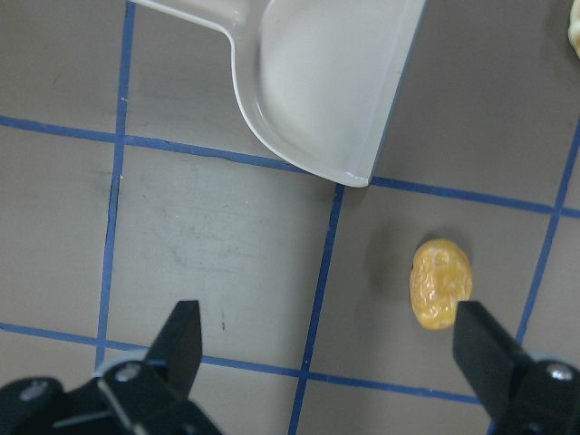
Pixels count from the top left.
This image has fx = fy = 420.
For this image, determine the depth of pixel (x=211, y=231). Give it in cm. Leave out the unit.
46.5
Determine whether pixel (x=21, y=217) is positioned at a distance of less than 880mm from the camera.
yes
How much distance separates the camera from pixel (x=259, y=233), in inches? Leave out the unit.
18.4
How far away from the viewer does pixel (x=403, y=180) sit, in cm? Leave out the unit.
45.6
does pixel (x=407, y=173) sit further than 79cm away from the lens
no
